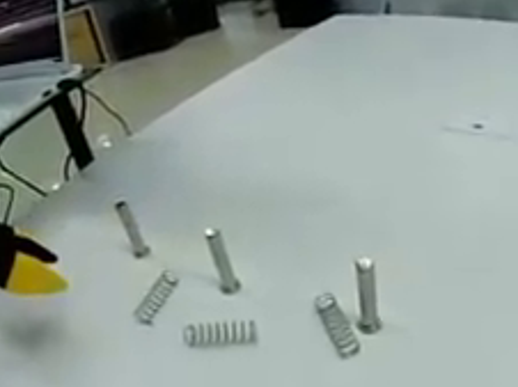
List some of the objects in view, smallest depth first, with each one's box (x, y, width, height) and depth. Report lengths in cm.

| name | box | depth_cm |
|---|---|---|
| metal pin | [355, 259, 25, 75] | 29.9 |
| metal spring | [314, 293, 46, 67] | 34.4 |
| metal spring | [183, 321, 74, 27] | 35.5 |
| metal spring | [135, 270, 44, 55] | 41.2 |

